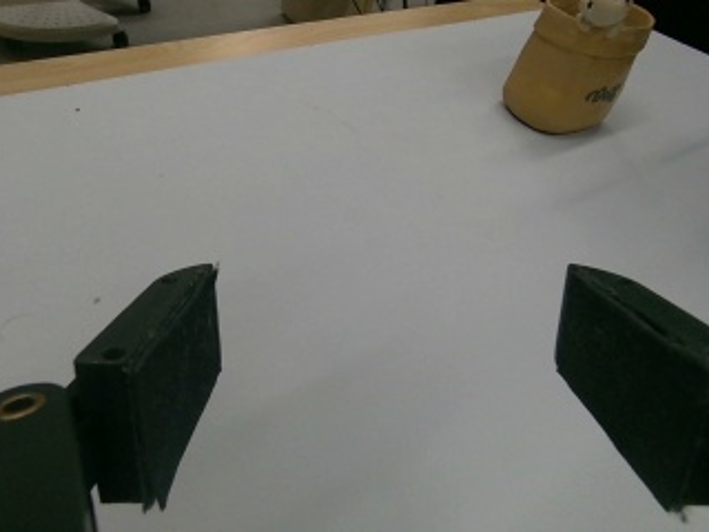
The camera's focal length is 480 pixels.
What's the spatial distance between the cup seen at (577, 67) and the point at (603, 329)? Around 0.30 meters
Which one is deeper in the image, the point at (603, 329) or the cup seen at (577, 67)? The cup seen at (577, 67)
Tell me the distance from the viewpoint to the point at (9, 364). Around 0.19 meters
